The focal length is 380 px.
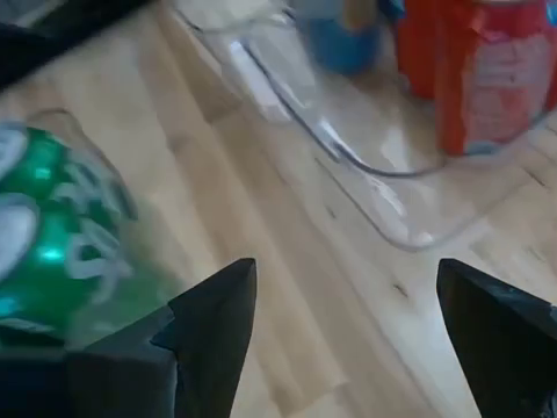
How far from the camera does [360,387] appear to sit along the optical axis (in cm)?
21.6

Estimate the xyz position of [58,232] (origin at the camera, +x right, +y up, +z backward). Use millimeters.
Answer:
(-110, -12, -199)

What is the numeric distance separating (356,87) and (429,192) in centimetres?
12.5

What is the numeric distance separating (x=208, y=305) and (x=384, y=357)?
17.5cm

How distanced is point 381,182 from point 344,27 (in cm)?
13.6

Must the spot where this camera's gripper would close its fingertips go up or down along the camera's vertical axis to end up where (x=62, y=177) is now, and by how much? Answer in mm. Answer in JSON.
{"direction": "up", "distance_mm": 37}

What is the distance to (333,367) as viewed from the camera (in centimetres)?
22.6

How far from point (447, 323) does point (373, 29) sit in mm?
289

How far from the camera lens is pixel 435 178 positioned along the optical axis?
0.26 metres

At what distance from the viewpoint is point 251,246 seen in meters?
0.29

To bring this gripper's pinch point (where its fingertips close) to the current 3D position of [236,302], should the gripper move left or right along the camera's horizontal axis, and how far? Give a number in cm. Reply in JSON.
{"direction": "left", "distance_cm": 2.9}

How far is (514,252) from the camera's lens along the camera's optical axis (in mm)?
220

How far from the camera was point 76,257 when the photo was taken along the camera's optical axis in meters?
0.20

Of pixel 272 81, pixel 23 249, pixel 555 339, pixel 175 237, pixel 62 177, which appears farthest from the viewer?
pixel 272 81

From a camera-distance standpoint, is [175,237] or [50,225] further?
[175,237]

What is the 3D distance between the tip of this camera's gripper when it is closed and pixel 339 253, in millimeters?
155

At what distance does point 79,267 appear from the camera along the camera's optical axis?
204mm

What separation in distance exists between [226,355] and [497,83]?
0.20 m

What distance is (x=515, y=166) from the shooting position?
24.5 centimetres

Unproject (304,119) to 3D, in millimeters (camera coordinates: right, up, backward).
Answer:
(23, 79, -334)

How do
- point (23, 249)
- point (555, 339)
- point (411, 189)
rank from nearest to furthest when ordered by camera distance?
point (555, 339) < point (23, 249) < point (411, 189)

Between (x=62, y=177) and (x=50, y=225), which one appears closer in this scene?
(x=50, y=225)

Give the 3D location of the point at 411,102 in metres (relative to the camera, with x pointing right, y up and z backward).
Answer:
(0.108, 0.087, -0.302)

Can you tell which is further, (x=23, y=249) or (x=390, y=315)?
(x=390, y=315)

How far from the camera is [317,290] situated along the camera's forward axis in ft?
0.83

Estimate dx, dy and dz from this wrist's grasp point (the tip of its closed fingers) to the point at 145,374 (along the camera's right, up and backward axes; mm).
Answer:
(-37, -3, 56)

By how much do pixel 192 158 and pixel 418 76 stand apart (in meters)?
0.21
